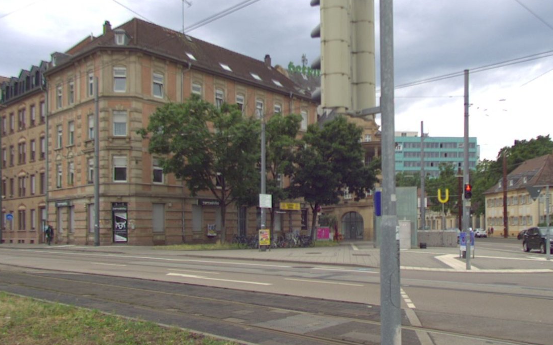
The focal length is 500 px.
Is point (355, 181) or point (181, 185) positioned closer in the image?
point (181, 185)

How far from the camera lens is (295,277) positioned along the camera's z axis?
1495cm

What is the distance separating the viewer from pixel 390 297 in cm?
1003

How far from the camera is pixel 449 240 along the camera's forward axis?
37834 millimetres

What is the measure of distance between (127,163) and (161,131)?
7.39m

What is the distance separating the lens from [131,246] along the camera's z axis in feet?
131

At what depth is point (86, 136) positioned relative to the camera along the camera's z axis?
142ft

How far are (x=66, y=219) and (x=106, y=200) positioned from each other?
23.0 ft

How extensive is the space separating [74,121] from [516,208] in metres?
64.4

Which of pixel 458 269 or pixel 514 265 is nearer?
pixel 458 269

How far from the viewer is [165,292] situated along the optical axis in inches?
452

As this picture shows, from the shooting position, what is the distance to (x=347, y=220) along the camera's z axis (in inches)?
2795

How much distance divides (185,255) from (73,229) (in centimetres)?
1997

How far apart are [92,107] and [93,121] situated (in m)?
1.11

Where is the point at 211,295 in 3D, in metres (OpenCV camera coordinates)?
(-1.40, 2.60, 10.89)

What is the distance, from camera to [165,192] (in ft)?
140

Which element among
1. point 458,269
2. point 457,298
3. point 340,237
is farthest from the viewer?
point 340,237

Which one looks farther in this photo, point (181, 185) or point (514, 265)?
point (181, 185)

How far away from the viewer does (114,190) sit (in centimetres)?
4066

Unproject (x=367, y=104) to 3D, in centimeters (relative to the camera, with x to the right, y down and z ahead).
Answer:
(75, -54, 410)

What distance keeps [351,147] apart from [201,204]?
46.7 ft

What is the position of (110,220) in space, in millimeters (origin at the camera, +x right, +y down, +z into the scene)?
(-13027, 3764, 40587)

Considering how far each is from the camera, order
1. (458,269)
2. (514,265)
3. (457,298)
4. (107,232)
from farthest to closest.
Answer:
(107,232)
(514,265)
(458,269)
(457,298)
